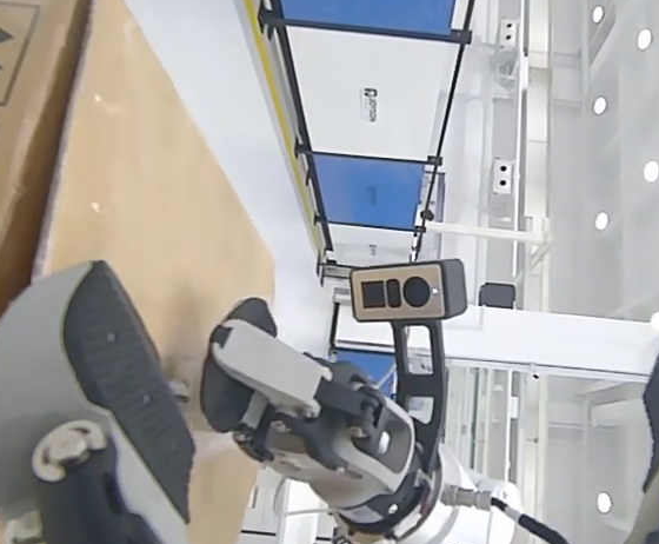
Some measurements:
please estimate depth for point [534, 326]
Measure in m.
5.127 m
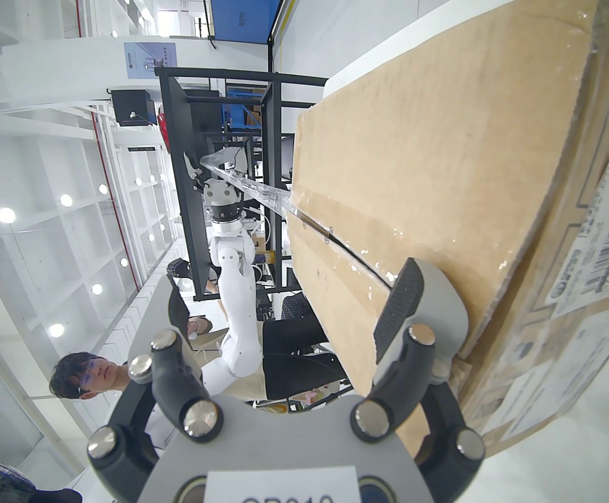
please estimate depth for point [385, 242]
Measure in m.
0.131 m
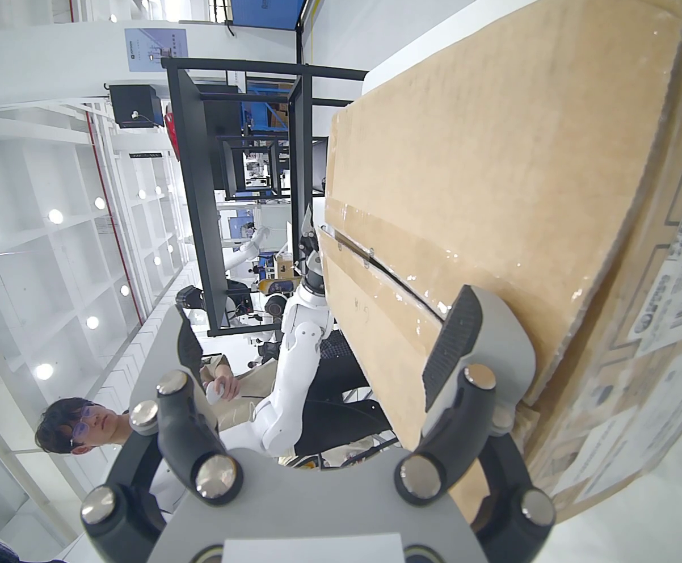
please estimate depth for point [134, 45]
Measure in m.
2.660 m
